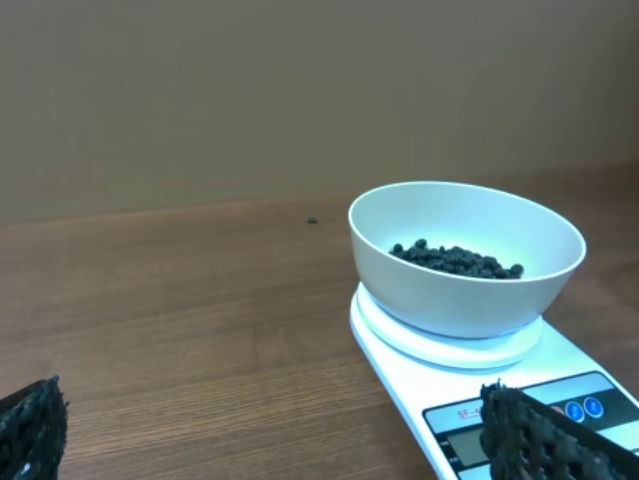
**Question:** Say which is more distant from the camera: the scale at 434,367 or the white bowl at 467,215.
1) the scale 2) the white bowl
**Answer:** 2) the white bowl

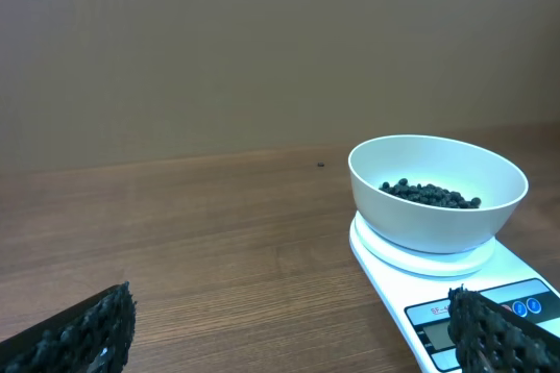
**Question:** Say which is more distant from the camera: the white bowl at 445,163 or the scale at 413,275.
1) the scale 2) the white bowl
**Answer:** 2) the white bowl

